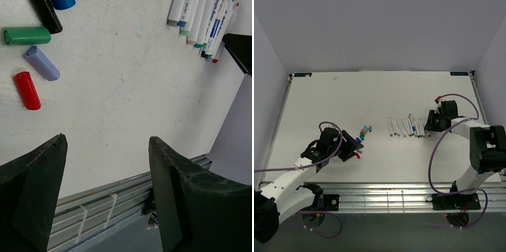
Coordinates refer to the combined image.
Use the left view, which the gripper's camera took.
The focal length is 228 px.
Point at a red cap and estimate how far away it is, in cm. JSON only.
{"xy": [27, 90], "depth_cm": 17.7}
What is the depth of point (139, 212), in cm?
49.3
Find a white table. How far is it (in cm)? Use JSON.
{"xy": [125, 90], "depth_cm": 28.1}
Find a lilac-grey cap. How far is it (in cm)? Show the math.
Position in the image: (42, 62)
Opposite edges: (28, 49), (57, 79)
Size in pixels = √((57 - 28)² + (79 - 49)²) = 42 px
True size ≈ 3.2 cm
Depth = focal length × true size / size in pixels = 228 × 3.2 / 42 = 17.4 cm
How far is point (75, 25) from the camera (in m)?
0.19
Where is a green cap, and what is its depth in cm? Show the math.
Position in the image: (27, 35)
Opposite edges: (3, 36), (50, 35)
Size in pixels = √((50 - 3)² + (36 - 35)²) = 47 px
True size ≈ 3.2 cm
Depth = focal length × true size / size in pixels = 228 × 3.2 / 47 = 15.5 cm
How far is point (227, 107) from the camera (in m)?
0.67
